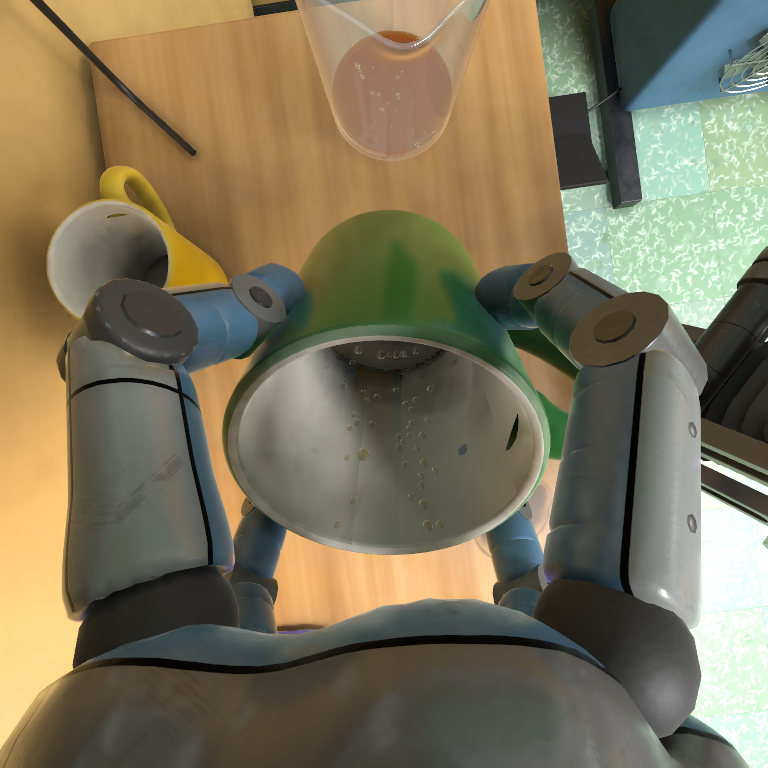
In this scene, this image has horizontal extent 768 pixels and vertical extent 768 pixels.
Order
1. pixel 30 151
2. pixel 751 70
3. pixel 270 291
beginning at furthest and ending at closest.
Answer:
pixel 751 70
pixel 30 151
pixel 270 291

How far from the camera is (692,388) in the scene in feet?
0.18

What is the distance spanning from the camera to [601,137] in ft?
3.82

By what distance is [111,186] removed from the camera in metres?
0.26

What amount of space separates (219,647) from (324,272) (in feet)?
0.29

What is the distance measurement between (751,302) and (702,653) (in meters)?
1.27

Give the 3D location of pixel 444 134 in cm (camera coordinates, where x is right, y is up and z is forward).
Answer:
(5.0, 20.8, 34.1)

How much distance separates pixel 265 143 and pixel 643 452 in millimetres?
385

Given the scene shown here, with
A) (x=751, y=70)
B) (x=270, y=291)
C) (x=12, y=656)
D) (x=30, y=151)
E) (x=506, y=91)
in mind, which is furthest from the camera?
(x=751, y=70)

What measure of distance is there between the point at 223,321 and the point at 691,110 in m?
1.60

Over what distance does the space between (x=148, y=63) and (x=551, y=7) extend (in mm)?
1326

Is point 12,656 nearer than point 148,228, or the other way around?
point 12,656

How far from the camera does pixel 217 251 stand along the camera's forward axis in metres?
0.34

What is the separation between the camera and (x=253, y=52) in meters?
0.34

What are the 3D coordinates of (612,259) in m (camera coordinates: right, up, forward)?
(0.654, 0.356, 1.169)

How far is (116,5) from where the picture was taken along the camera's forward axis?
0.42 metres

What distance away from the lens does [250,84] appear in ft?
1.12

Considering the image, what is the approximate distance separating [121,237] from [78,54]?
19.9 centimetres

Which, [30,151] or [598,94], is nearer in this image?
[30,151]

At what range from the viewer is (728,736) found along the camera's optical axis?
1187mm

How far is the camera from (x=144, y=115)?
13.56 inches

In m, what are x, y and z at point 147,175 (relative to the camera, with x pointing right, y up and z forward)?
(-0.200, 0.176, 0.345)

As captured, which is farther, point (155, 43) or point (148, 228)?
point (155, 43)
